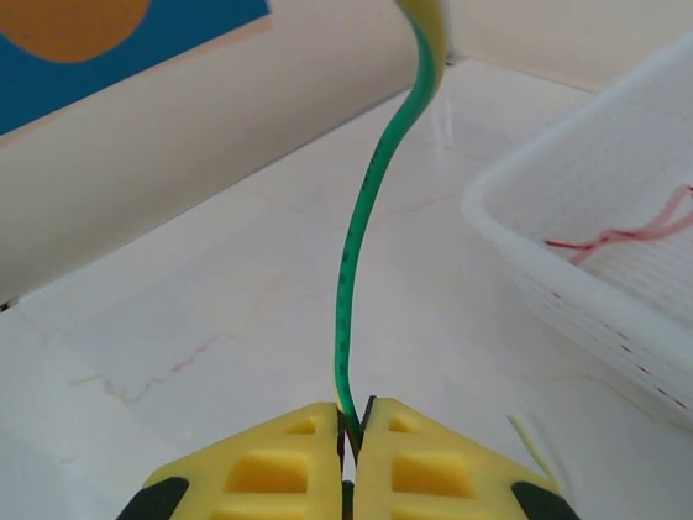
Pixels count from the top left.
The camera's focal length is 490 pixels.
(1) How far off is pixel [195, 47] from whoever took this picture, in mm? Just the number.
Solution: 533
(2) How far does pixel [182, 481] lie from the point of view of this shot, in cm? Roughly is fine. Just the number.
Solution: 6
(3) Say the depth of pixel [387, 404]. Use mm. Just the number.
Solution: 89
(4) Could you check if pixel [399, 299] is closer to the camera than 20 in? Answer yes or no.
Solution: yes
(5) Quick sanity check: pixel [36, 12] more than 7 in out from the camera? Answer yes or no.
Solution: yes
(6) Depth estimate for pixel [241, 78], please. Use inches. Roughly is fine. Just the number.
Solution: 23
